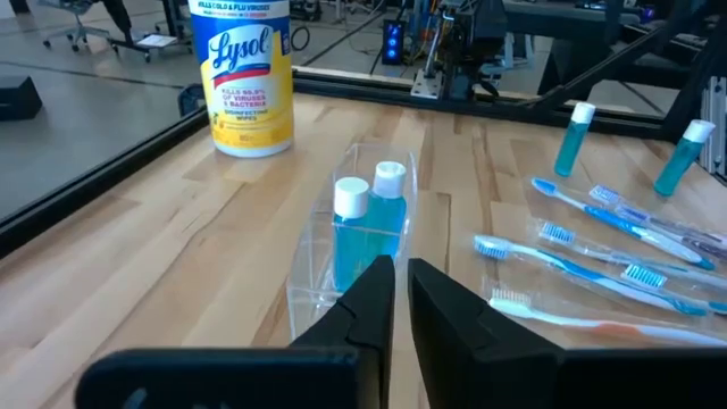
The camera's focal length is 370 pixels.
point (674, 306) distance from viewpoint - 29.5 centimeters
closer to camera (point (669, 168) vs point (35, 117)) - Point (669, 168)
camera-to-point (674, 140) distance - 60.4 centimeters
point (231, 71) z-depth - 40.1 centimeters
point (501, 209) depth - 40.6 centimeters
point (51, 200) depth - 33.7 centimeters
